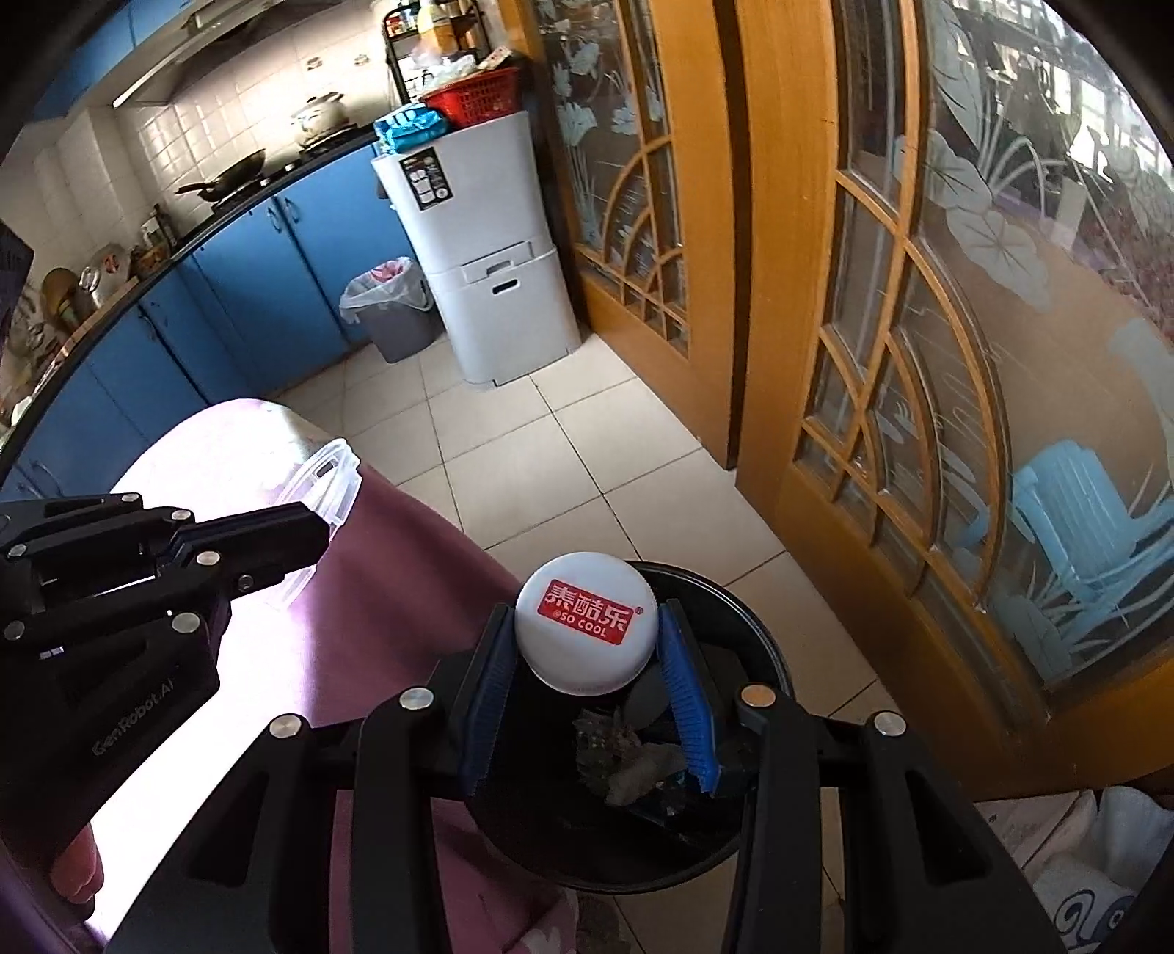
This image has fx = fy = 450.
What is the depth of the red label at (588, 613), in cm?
12.1
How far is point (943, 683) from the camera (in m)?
0.432
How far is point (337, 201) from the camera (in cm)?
109.6
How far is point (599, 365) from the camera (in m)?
1.189
